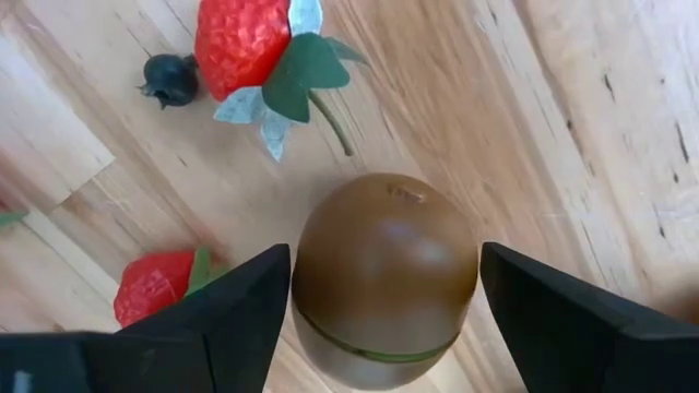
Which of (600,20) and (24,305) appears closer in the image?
(600,20)

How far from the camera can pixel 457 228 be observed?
91mm

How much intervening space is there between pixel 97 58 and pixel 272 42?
71 mm

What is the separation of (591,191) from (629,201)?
1.3cm

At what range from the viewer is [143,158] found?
124mm

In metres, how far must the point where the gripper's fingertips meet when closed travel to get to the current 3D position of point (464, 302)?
0.026

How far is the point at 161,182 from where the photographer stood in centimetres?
12.7

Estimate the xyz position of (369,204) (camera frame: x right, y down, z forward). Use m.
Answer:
(0.004, 0.002, 0.089)

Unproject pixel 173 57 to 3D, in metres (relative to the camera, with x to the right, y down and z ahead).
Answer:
(-0.053, -0.041, 0.102)

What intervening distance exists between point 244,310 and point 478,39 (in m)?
0.094

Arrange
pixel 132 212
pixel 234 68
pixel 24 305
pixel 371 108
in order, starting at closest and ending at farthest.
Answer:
pixel 234 68 → pixel 371 108 → pixel 132 212 → pixel 24 305

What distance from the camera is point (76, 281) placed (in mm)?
150

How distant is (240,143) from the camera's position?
11.9 centimetres

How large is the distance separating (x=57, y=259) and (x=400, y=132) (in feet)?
0.489

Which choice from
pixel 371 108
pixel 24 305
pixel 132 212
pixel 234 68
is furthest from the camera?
pixel 24 305

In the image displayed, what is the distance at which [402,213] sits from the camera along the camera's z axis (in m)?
0.087

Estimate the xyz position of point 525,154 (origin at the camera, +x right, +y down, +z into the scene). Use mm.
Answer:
(54, -14, 112)

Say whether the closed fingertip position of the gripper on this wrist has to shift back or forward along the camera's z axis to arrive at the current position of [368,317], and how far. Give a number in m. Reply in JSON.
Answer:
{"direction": "back", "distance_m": 0.025}

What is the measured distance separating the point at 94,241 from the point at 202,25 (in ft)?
0.354

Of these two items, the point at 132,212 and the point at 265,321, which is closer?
the point at 265,321

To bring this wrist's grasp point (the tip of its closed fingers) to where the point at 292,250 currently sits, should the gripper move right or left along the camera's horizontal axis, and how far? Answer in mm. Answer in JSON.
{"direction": "left", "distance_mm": 34}

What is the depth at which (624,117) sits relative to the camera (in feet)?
0.345

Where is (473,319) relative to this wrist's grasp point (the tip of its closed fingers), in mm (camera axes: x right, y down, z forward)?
(37, 30, 32)

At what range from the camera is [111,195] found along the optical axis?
0.430ft

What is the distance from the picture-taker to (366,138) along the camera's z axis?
0.376 feet

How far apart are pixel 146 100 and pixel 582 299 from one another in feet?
0.433

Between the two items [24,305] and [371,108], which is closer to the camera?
[371,108]
